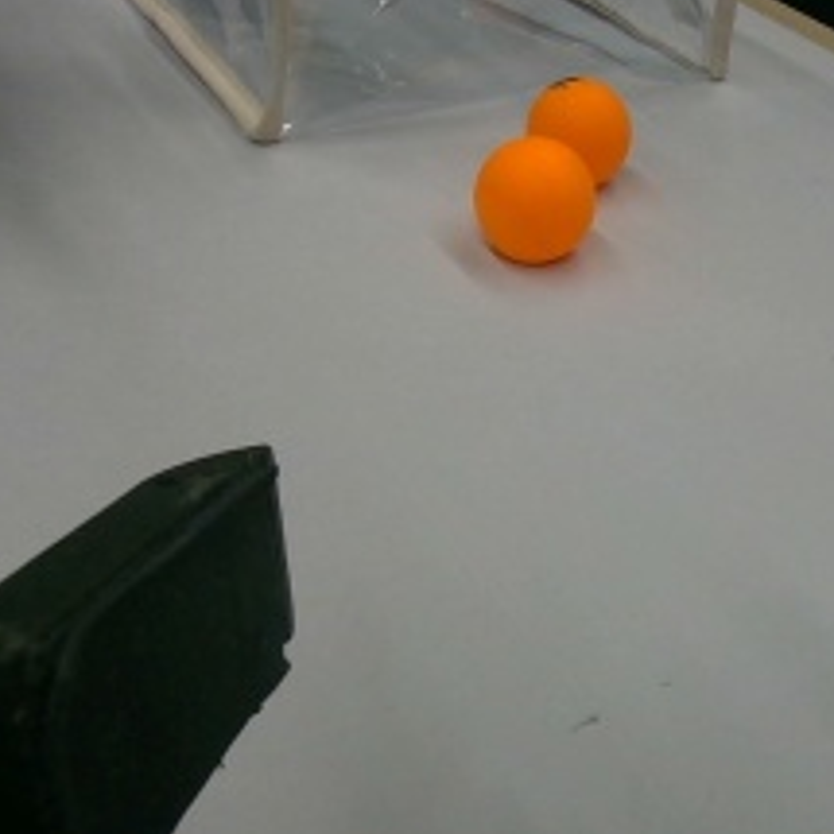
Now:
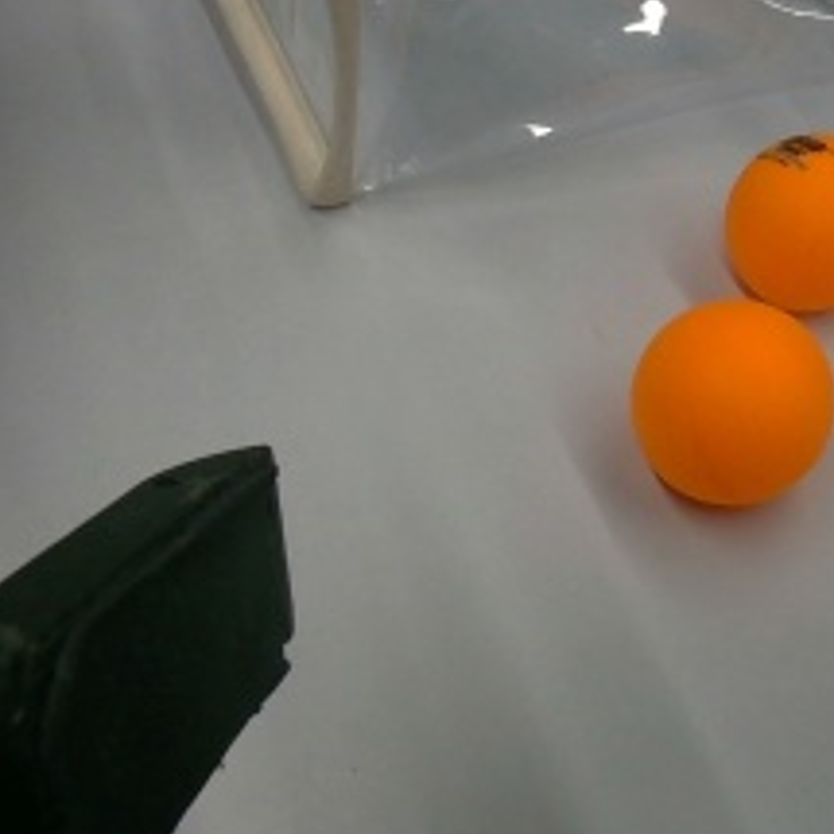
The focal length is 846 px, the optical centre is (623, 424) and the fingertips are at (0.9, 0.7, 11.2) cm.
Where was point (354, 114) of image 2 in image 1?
[284, 76]
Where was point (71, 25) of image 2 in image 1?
[63, 56]
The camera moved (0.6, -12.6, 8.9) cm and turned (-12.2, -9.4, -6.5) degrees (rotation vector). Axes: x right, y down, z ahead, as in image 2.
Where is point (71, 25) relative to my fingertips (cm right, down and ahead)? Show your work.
Same point in image 1: (63, 56)
Lens distortion: small
Without the rotation = (63, 56) rotated by (12.2, 9.4, 6.5) degrees = (244, -195)
Shift in y = -195 - 25 = -220 px
Pixels from centre = -195 - 424 = -619 px
Depth = (focal length * move down - pixels from centre * move ahead) / shift = (846 * (-12.6) - (-619) * 8.9) / (-220) = (-10659.6 - (-5509.1)) / (-220) = -5150.5 / (-220) = 23.4 cm
Right of the camera: about -15.5 cm
Down from the camera: about -11.2 cm
Offset = (right, down, depth) - fingertips = (-15.5, -11.2, 23.4) - (0.9, 0.7, 11.2) = (-16.4, -11.9, 12.2) cm
Between the fingers? no
